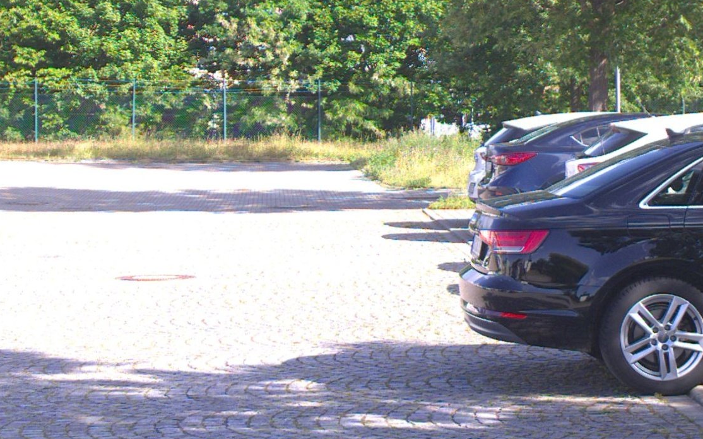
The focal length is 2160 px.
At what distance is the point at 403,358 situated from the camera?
1444cm

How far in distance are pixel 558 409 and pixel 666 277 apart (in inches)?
36.5

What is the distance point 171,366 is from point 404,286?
6.04m

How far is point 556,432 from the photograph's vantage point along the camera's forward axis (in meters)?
11.1

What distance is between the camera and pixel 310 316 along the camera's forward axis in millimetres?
17387

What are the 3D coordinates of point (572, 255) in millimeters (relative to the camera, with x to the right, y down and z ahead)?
(1207, 196, 11851)

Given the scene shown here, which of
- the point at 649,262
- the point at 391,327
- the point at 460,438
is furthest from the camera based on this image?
the point at 391,327

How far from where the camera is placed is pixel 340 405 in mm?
12286

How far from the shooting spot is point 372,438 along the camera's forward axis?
10910 millimetres

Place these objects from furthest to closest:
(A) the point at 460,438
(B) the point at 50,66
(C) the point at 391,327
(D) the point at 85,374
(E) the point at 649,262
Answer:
(B) the point at 50,66, (C) the point at 391,327, (D) the point at 85,374, (E) the point at 649,262, (A) the point at 460,438

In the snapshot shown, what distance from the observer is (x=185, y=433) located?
1132cm

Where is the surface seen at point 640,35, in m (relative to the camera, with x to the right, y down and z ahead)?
(4.40, -2.78, 32.92)

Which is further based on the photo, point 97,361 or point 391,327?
point 391,327

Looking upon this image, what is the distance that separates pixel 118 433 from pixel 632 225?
3003mm

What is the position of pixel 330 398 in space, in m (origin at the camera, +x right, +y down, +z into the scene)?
(-0.12, 1.03, 12.60)

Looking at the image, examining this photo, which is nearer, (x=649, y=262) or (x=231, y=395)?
(x=649, y=262)

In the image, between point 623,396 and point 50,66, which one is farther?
point 50,66

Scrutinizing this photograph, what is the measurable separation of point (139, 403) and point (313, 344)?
298 centimetres

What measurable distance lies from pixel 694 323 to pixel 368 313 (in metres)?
6.13

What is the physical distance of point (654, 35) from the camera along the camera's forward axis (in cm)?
3305

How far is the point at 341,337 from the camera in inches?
627

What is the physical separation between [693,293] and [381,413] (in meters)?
1.81

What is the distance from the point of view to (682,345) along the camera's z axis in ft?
38.7
